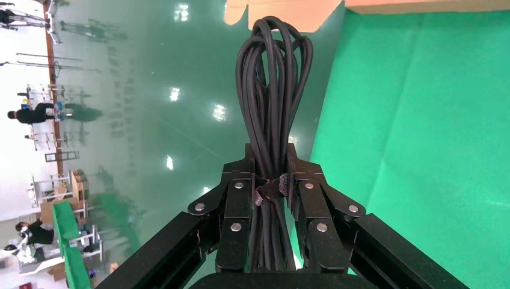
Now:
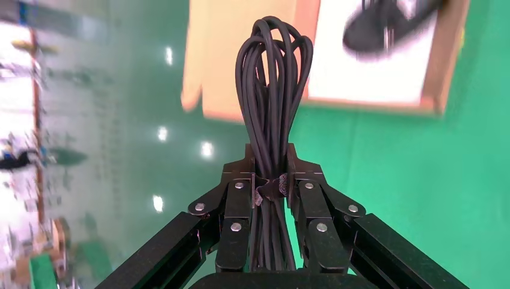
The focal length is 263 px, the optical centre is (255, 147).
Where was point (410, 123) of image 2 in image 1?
[481, 21]
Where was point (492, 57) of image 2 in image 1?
out of view
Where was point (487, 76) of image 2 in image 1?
out of view
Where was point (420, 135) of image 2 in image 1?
[490, 33]
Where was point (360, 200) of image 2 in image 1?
[410, 110]
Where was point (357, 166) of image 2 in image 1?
[411, 76]
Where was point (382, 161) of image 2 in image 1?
[441, 67]
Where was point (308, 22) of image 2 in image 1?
out of view
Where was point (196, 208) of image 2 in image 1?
on the gripper
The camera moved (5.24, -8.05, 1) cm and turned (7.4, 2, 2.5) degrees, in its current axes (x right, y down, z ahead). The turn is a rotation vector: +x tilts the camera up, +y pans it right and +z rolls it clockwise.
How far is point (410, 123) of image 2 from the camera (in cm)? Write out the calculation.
Match in image 1: (481, 21)
Lens distortion: small
Without the rotation = (481, 21) rotated by (-7.4, -2, -2.5) degrees = (450, 55)
Disparity in y = 55 - 123 = -68 px
Pixels from centre = 55 - 147 = -92 px
Depth = (focal length × move down - pixels from centre × move ahead) / disparity = (263 × (-8.05) - (-92) × 1) / (-68) = (-2117.15 - (-92)) / (-68) = -2025.15 / (-68) = 29.8 cm
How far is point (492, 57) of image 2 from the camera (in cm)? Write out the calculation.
Match in image 1: out of view, so can't triangulate
Depth by eye ≈ 24.4 cm
